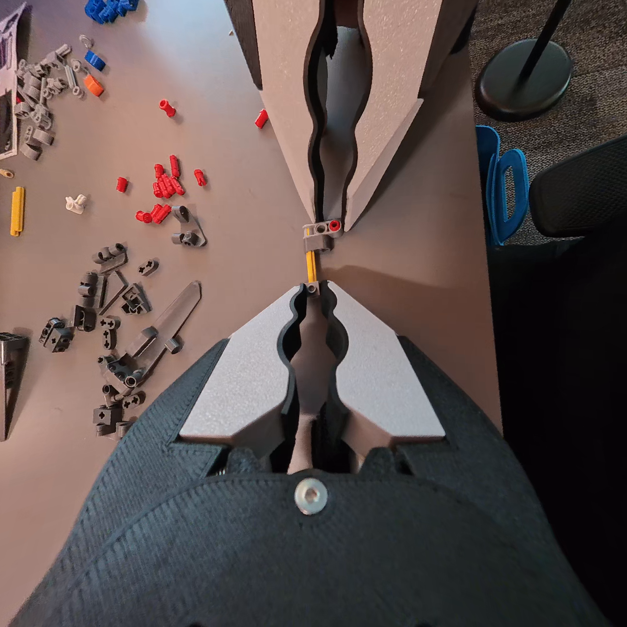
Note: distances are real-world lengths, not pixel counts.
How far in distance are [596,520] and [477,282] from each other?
0.145 meters

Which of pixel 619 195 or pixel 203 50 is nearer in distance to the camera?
pixel 203 50

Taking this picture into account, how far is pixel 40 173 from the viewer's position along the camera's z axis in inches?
9.05

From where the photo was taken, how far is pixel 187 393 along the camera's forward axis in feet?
0.242

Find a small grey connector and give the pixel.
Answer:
(312,289)

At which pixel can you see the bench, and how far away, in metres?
(407,237), 0.143 metres

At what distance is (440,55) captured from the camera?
90mm

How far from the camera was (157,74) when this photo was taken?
20.2cm

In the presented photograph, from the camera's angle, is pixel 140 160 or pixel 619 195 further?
pixel 619 195

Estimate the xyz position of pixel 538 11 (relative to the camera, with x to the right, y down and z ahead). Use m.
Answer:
(0.697, -0.934, 0.813)

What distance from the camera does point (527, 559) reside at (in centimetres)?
4.4

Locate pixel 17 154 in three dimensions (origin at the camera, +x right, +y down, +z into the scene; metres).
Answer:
(-0.271, -0.145, 0.241)

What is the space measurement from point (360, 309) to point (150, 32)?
283mm

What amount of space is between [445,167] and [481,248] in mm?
48

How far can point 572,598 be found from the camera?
0.135ft

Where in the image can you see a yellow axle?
(311, 266)

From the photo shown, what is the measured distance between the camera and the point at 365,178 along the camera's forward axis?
0.121m

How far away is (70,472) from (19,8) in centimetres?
42.7

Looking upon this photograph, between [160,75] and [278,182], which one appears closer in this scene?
[278,182]

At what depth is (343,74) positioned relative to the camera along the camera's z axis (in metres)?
0.161
